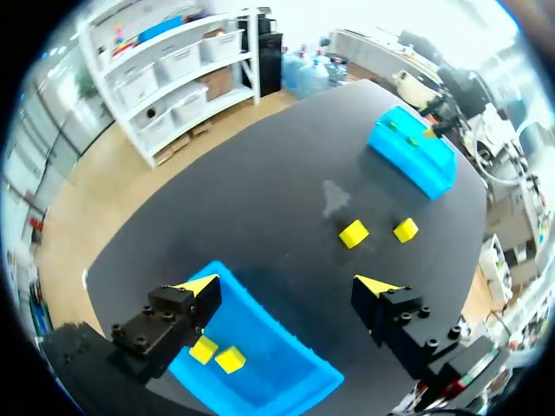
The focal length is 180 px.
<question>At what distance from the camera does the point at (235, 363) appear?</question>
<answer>approximately 18.3 cm</answer>
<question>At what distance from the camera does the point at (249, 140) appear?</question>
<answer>approximately 37.2 cm</answer>
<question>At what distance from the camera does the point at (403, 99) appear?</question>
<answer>approximately 127.8 cm</answer>
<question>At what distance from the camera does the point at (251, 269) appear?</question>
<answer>approximately 26.8 cm</answer>
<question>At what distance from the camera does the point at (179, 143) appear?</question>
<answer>approximately 122.2 cm</answer>
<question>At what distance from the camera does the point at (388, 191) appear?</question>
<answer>approximately 33.7 cm</answer>
